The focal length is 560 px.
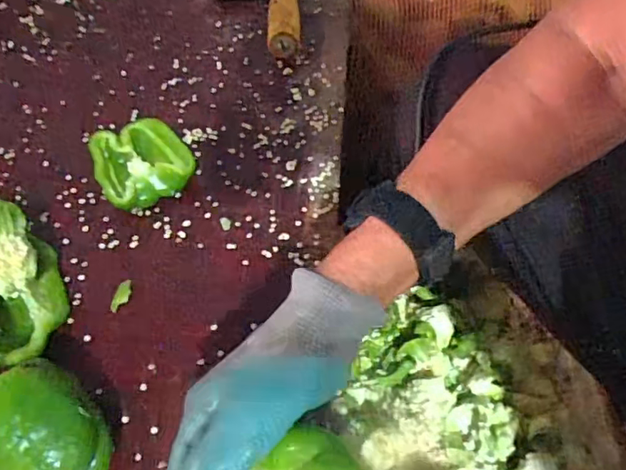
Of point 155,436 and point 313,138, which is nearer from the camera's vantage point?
point 155,436

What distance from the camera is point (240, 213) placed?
1.475 ft

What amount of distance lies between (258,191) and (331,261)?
18.3cm

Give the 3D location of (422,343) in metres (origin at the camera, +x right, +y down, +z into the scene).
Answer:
(0.099, 0.099, 0.511)

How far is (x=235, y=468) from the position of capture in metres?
0.24

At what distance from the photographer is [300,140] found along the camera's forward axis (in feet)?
1.61

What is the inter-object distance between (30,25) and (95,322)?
0.36m

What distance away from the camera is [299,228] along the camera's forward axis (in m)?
0.44

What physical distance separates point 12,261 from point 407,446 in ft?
1.06

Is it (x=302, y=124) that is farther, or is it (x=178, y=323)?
(x=302, y=124)

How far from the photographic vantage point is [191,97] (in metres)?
0.52

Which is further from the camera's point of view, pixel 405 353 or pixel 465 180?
pixel 405 353

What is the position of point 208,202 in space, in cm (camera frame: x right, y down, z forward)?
(-8.6, -2.7, 45.6)

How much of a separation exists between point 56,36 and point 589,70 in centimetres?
50.7

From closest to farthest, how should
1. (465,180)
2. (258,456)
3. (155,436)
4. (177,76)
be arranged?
(258,456), (465,180), (155,436), (177,76)

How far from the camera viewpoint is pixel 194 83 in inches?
20.80

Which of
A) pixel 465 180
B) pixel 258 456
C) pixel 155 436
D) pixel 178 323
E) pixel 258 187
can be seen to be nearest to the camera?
pixel 258 456

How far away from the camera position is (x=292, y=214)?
44.8 centimetres

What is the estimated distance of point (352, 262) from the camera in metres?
0.29

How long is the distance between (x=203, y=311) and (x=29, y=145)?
0.789 ft

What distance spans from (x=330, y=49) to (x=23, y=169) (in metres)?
0.31

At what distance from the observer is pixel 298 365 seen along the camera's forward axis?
26.2 cm

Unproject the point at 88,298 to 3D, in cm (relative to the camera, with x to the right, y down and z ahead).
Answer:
(-16.8, 4.8, 41.3)
